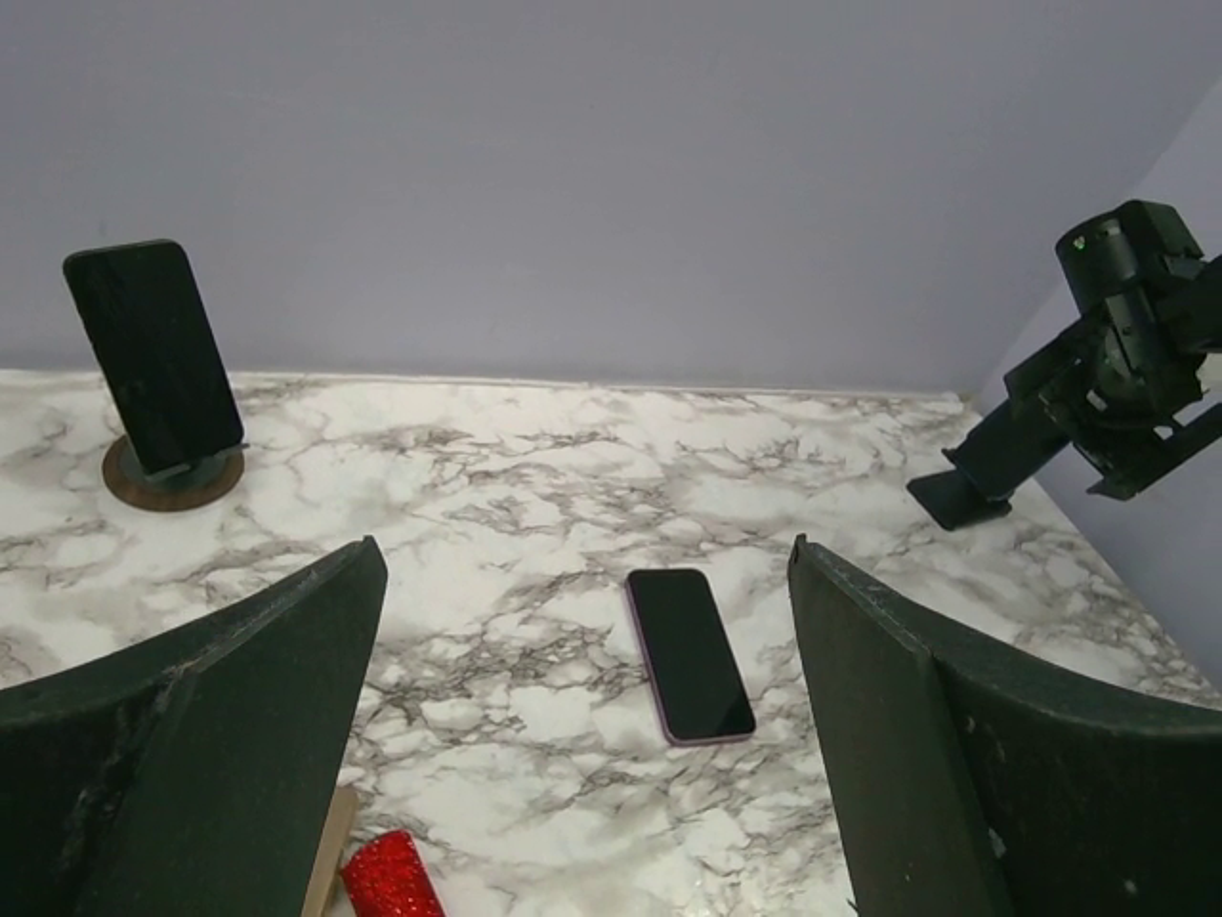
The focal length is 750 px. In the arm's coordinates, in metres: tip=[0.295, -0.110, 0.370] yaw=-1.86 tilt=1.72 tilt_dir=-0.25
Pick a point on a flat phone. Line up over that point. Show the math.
Flat phone: pixel (690, 654)
Where the gripper would land: below the image
Gap right in the image: about 0.161 m
Gap up in the image: about 0.233 m
Image right, in the arm's axes = (cos(yaw), sin(yaw)) = (cos(-1.86), sin(-1.86)) = (-0.285, -0.958)
Image up, in the arm's axes = (-sin(yaw), cos(yaw)) = (0.958, -0.285)
Move = gap right * image right + gap up * image up = 0.161 * (-0.285, -0.958) + 0.233 * (0.958, -0.285) = (0.177, -0.221) m
Target = tip + move = (0.295, -0.110) + (0.177, -0.221) = (0.472, -0.331) m
Length of the move = sqrt(0.177^2 + (-0.221)^2) = 0.283 m
Lined up before moving (within 0.02 m)? 0.283 >= 0.02, so no
